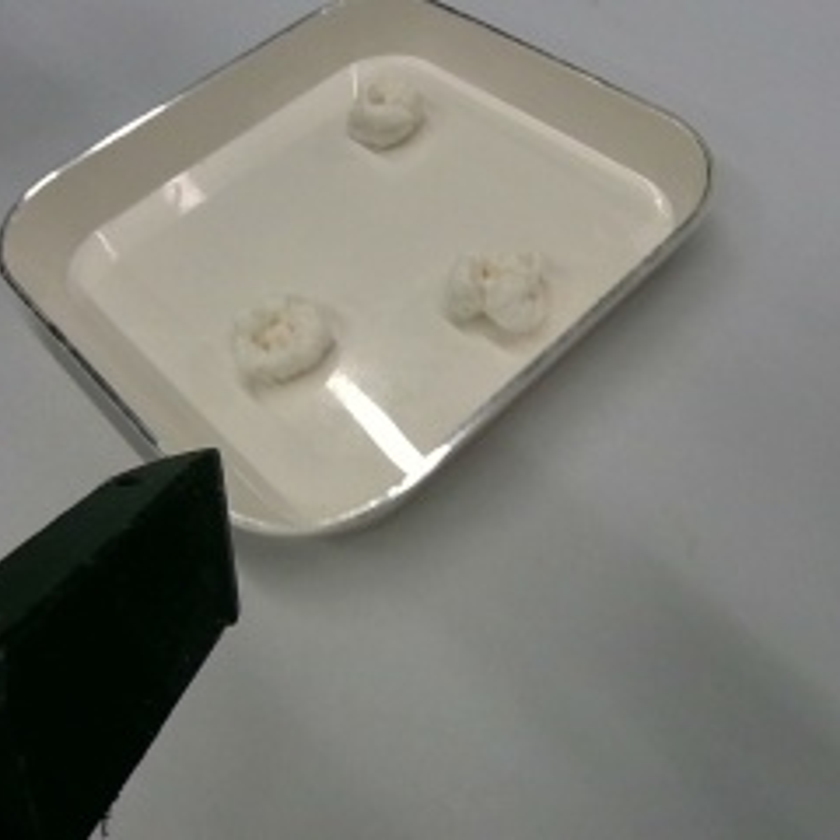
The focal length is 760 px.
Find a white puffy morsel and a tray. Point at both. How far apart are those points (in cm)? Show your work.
White puffy morsel: pixel (278, 337), depth ≈ 18.4 cm
Tray: pixel (232, 208), depth ≈ 22.1 cm
Gap in the image plane ≈ 4.9 cm
Depth gap = 22.1 - 18.4 = 3.7 cm
Distance = √(gap in the image plane² + depth gap²) = √(4.9² + 3.7²) = 6.1 cm
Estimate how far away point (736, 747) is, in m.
0.137
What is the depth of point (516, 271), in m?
0.184
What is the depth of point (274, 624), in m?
0.156
